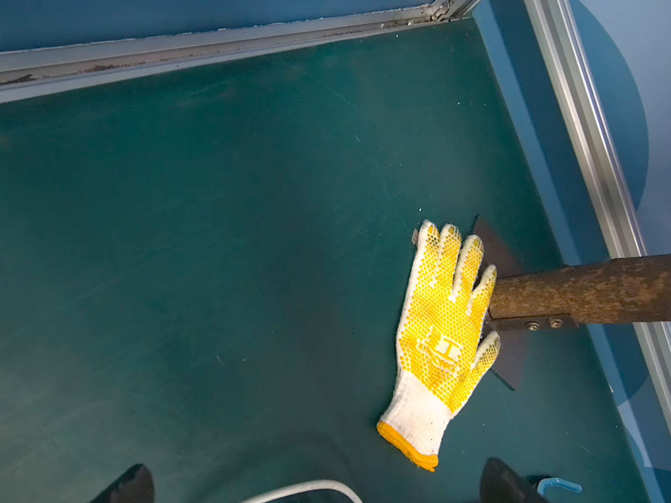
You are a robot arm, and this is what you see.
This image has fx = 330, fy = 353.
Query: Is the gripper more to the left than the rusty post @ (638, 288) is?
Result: Yes.
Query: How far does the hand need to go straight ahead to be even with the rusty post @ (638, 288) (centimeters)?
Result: 17.0
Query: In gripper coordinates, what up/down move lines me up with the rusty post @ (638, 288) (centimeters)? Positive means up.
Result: -3.4
